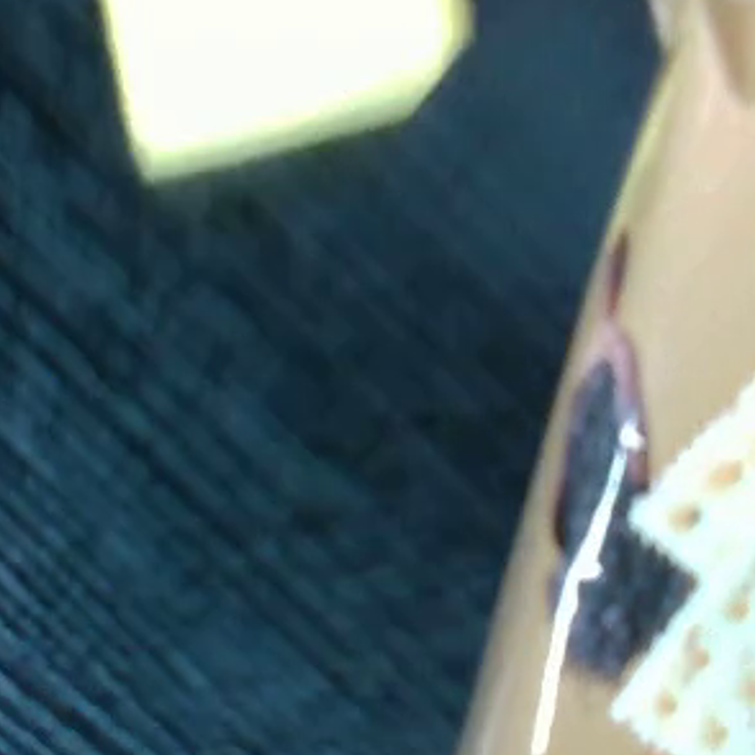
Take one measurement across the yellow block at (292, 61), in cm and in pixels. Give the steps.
Actual size ≈ 3.7 cm
Endpoints: (116, 61), (450, 61)
Size in pixels = 450 - 116 = 334 px
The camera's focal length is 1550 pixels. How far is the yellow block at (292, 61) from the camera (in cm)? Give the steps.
Distance from the camera = focal length × actual size / size in pixels = 1550 × 3.7 / 334 = 17.2 cm
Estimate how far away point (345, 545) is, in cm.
22.1
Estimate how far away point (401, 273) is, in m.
0.211
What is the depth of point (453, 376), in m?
0.214
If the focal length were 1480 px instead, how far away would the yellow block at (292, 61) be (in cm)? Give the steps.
Distance from the camera = focal length × actual size / size in pixels = 1480 × 3.7 / 334 = 16.4 cm
